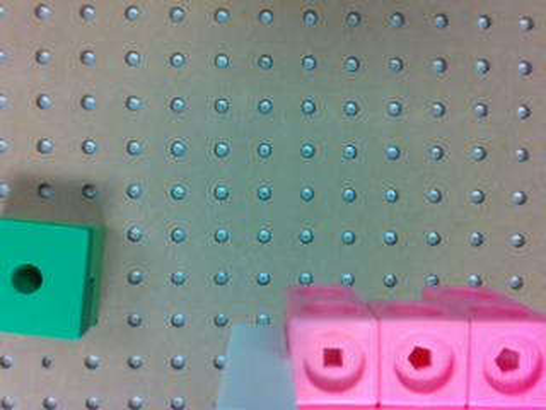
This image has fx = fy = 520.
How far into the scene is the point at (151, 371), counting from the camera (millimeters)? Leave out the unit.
313

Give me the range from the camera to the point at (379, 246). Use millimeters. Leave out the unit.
312

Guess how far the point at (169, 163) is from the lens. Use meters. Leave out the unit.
0.306

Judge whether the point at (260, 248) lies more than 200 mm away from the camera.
Yep

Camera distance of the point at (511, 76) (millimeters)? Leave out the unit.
310

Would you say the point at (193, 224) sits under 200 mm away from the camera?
Nope

